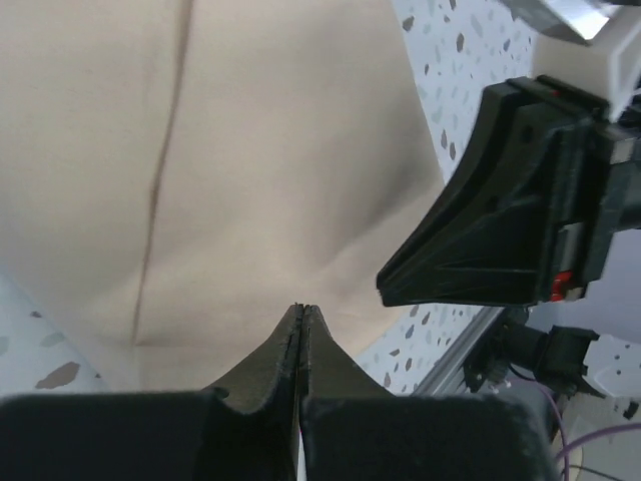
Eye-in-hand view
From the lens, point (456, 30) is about 40.1 cm away.
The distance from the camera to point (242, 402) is 6.5 cm.
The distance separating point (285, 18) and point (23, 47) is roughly 13.9 cm.
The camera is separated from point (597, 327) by 82.3 cm.
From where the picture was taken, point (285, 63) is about 23.9 cm away.
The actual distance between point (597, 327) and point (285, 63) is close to 88.6 cm.
